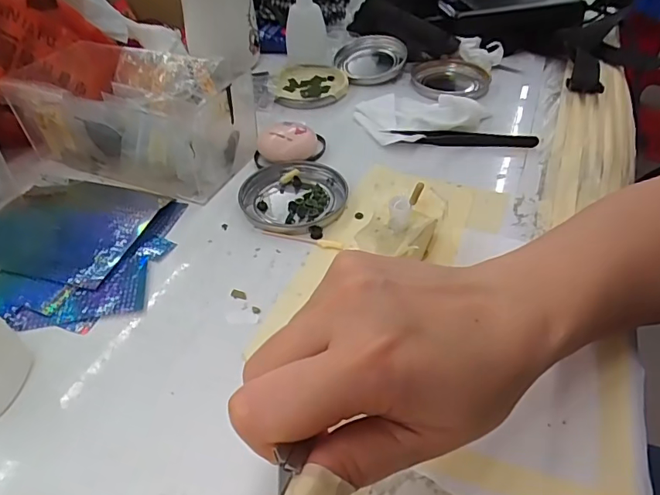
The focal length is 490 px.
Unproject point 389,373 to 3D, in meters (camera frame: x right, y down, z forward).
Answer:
(0.018, 0.037, 0.145)

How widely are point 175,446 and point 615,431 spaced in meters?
0.212

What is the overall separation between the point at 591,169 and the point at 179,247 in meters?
0.316

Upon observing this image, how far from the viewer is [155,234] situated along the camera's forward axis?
0.343m

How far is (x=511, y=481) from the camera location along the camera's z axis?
0.713 ft

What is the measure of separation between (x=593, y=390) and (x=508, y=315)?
0.353 feet

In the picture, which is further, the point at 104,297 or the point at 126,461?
the point at 104,297

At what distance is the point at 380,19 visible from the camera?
524 mm

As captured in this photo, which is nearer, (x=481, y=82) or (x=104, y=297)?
(x=104, y=297)

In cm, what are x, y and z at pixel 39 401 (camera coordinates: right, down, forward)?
(-15.1, 8.0, 25.5)

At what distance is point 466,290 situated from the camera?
0.605ft

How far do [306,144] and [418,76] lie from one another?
186mm

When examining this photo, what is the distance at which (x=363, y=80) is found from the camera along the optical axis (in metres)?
0.508

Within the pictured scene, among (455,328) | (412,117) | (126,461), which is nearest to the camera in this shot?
(455,328)

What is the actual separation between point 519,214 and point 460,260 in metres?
0.067

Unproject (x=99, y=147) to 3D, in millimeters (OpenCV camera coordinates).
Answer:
(-180, -78, 383)

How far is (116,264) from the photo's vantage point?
321mm

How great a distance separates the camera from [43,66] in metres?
0.411

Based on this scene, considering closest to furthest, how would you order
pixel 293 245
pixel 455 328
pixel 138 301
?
1. pixel 455 328
2. pixel 138 301
3. pixel 293 245

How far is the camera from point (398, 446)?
158mm

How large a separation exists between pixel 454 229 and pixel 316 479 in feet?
0.760

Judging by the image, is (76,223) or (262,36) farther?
(262,36)

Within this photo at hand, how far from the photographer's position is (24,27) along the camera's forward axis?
38.2cm
